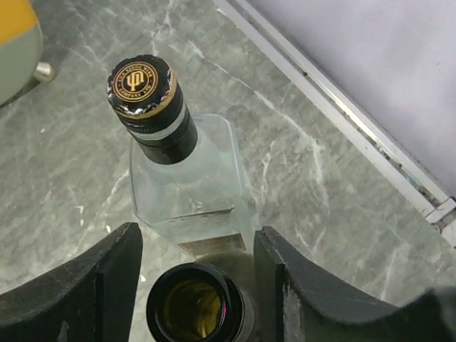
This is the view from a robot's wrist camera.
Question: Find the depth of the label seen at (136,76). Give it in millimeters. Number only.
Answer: 162

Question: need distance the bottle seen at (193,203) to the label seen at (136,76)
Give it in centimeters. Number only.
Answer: 9.1

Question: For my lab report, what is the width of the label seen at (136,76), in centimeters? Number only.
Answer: 1.8

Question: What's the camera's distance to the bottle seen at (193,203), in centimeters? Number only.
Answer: 23.5

